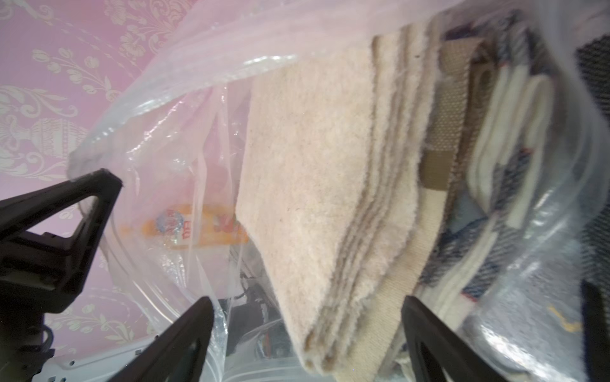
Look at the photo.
To get the tan woven cloth at x=451, y=109 onto the blue-and-white cloth at x=495, y=231, is the required image direction down or up? Answer: down
Which lateral direction in the image, right or left, should the tan woven cloth at x=451, y=109 be shifted to align with the gripper? Answer: left
State whether the blue-and-white cloth at x=495, y=231 appears to the right or left of the fingertips in the image. Answer: right
